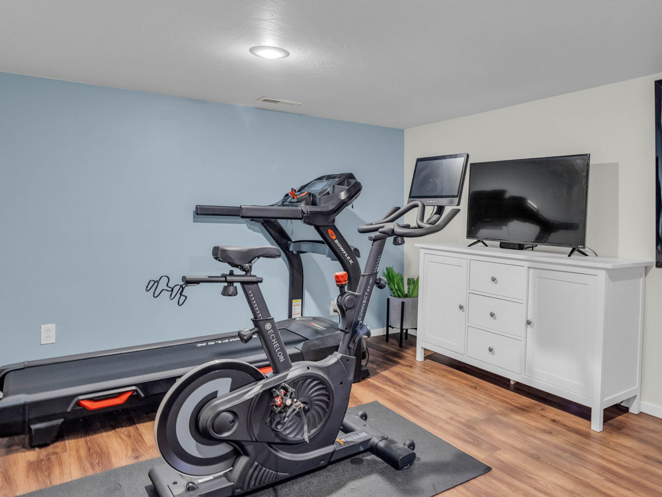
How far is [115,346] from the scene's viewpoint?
3885 mm

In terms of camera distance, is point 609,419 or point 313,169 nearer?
point 609,419

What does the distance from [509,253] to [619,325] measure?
2.79 ft

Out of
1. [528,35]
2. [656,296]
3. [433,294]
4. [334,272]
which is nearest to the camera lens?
[528,35]

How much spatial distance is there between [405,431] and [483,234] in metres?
1.66

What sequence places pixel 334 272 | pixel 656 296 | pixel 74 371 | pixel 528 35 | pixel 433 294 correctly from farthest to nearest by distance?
pixel 334 272
pixel 433 294
pixel 74 371
pixel 656 296
pixel 528 35

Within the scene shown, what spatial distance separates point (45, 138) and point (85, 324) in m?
1.26

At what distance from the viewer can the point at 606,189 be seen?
3.06 m

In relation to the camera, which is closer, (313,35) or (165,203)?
(313,35)

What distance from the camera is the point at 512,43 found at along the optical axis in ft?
7.90

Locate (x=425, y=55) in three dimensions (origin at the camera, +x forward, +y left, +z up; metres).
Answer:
(2.68, -0.52, 1.06)

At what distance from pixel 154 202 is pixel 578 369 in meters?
3.14

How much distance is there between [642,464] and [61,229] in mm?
3756

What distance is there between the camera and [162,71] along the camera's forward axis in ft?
10.9

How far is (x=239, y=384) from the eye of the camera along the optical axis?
7.68ft

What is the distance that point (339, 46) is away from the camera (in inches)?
104

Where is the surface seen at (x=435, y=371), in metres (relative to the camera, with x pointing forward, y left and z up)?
(3.83, -0.81, -0.93)

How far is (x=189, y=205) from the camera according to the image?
4.10 m

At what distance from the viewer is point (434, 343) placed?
3.94m

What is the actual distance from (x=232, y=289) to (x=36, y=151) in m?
2.07

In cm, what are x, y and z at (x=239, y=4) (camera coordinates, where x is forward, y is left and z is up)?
(217, 37, 103)

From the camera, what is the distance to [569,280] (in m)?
2.85

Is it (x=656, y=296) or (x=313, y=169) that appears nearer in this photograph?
(x=656, y=296)
